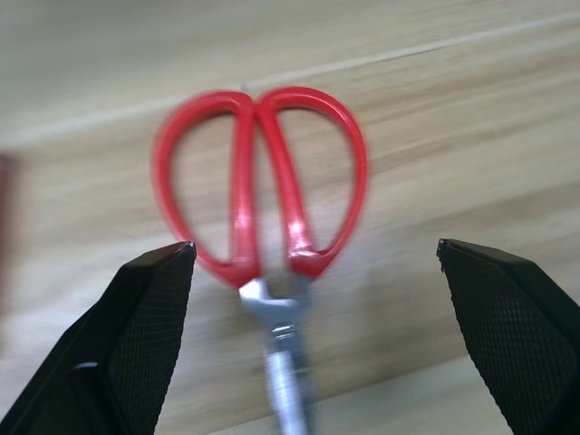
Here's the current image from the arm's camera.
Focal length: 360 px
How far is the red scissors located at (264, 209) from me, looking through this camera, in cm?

about 15.5cm

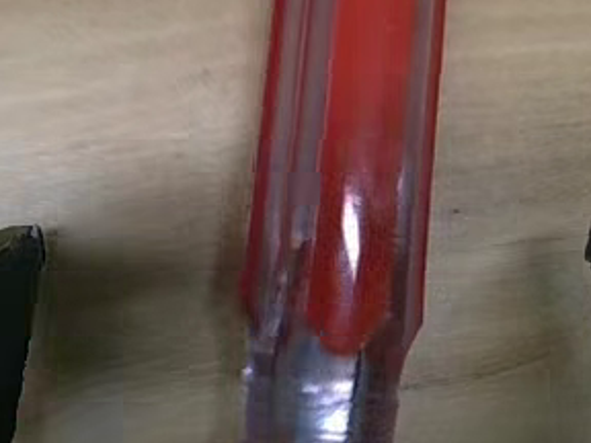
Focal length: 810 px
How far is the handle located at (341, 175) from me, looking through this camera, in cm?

about 9.6cm

